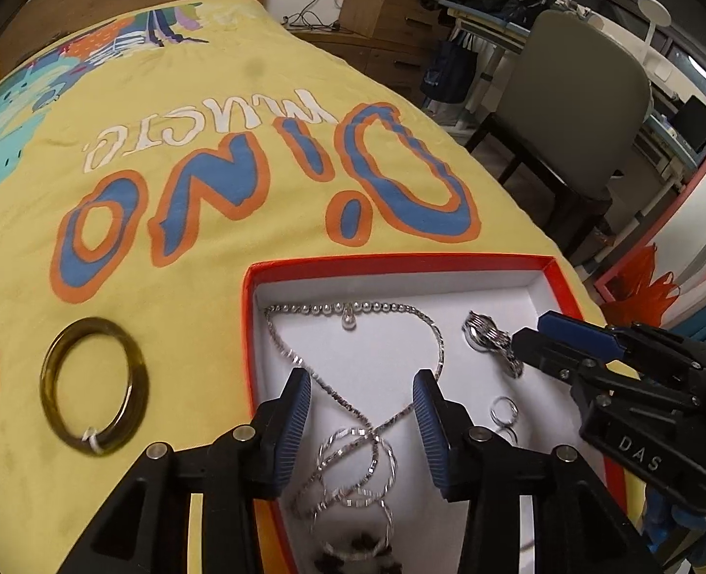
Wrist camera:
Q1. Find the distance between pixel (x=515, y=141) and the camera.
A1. about 697 mm

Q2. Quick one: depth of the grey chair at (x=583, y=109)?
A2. about 478 mm

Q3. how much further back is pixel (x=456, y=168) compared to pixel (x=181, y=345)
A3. about 166 mm

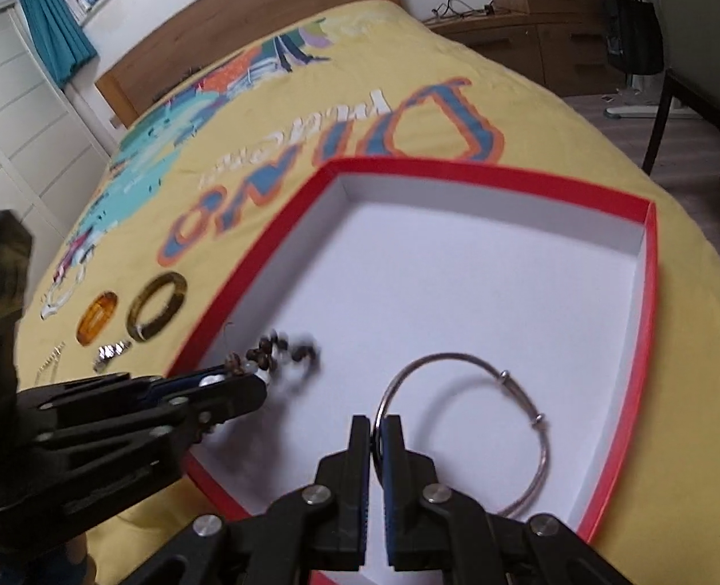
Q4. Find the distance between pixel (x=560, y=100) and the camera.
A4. about 321 mm

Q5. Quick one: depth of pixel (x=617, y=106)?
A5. about 1071 mm

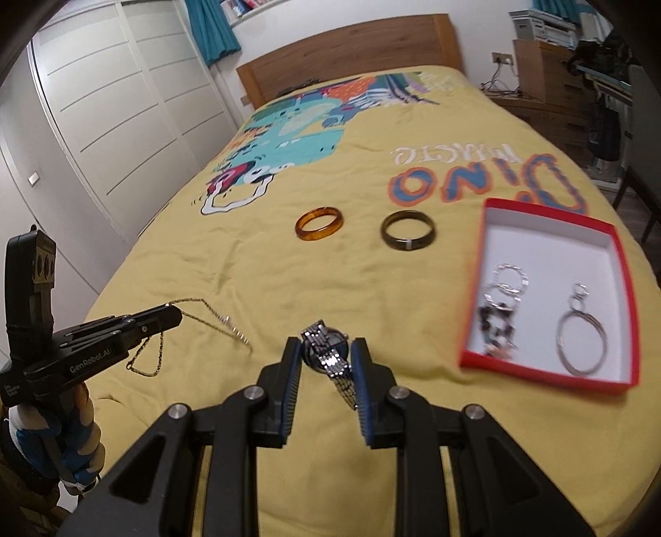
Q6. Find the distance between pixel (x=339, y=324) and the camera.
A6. about 260 mm

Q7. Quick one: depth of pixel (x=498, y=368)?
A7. about 165 mm

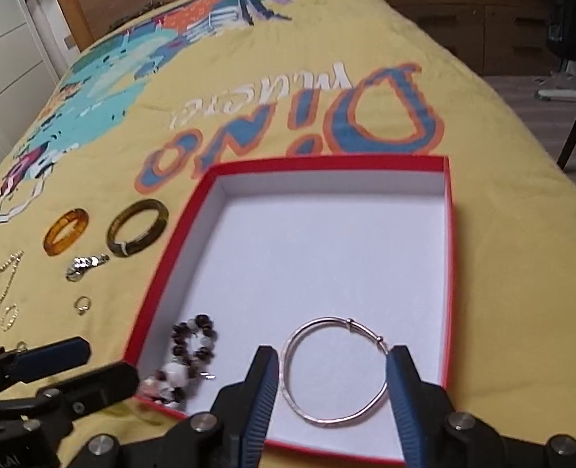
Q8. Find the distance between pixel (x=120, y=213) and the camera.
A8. about 376 mm

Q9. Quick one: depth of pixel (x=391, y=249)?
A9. about 247 mm

